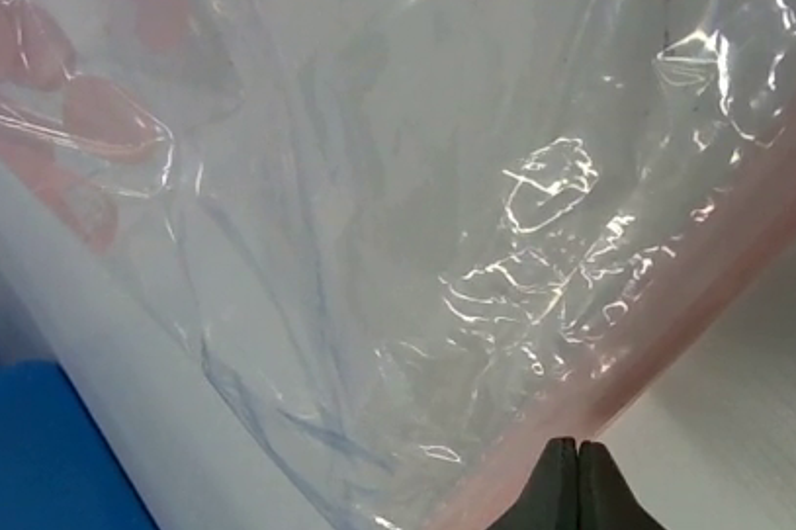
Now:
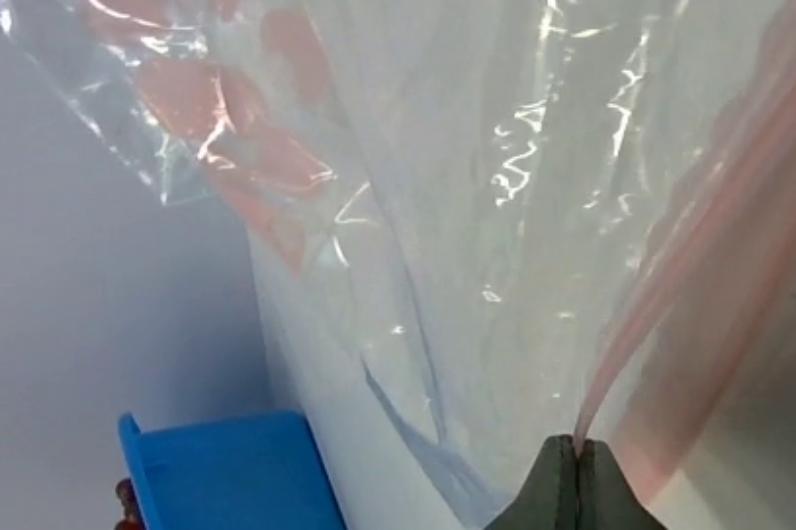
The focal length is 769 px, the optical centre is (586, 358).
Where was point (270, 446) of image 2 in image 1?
[19, 402]
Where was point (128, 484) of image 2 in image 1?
out of view
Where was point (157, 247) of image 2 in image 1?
out of view
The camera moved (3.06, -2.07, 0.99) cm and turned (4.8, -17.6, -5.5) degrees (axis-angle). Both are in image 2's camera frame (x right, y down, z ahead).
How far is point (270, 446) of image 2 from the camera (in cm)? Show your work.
In image 1: (19, 402)
Lens distortion: too large to triangulate
Depth by eye ≈ 59.5 cm
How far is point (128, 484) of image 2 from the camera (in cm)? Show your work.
In image 1: out of view, so can't triangulate
Depth by eye ≈ 63.0 cm
